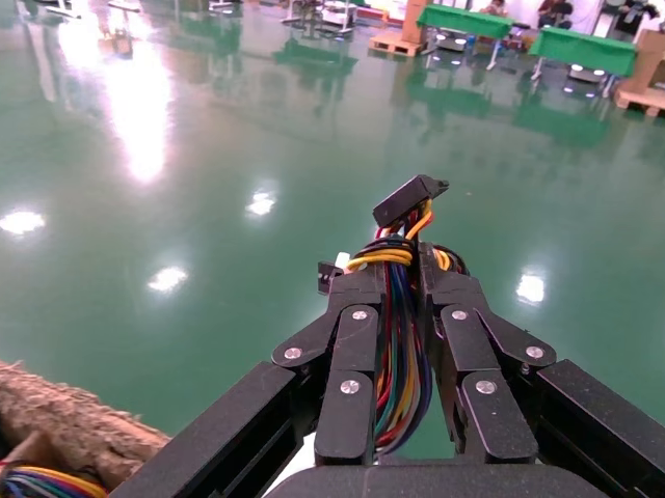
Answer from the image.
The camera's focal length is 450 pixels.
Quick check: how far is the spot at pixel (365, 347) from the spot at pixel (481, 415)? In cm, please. roughly 3.1 cm
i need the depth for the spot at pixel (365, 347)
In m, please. roughly 0.103 m
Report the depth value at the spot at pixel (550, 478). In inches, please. roughly 2.4 in
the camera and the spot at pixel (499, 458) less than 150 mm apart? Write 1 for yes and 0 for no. 1
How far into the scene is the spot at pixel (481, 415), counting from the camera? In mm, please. roughly 80 mm
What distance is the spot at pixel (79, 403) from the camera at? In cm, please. roughly 29.7 cm
